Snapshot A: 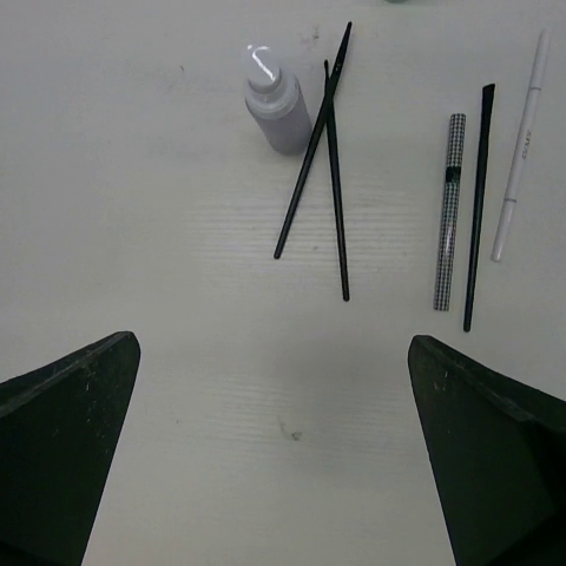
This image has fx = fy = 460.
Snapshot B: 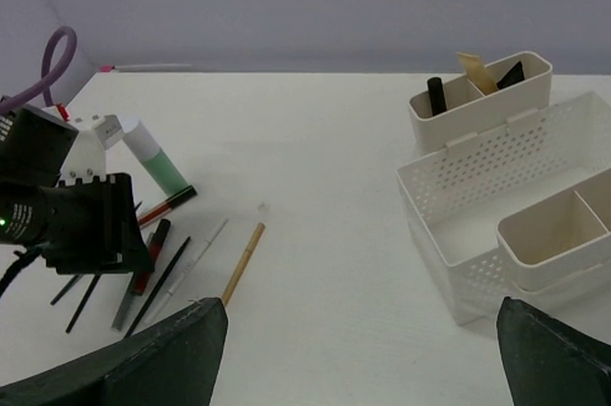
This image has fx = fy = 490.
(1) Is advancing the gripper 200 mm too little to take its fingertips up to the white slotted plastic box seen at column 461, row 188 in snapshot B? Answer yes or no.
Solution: Yes
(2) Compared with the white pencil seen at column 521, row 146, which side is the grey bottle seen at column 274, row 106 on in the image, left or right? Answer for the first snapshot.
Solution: Left
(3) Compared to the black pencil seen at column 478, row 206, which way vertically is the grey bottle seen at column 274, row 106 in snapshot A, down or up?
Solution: Up
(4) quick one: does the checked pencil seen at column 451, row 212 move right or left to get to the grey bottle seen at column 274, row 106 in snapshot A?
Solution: Left
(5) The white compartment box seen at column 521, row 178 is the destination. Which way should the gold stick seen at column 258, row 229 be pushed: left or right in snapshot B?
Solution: Right
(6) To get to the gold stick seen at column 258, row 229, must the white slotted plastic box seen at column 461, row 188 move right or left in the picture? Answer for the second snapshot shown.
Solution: Left
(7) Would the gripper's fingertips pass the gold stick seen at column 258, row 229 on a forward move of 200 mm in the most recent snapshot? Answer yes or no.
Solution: No
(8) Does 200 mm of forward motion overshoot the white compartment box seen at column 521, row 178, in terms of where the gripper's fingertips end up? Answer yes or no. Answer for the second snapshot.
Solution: No
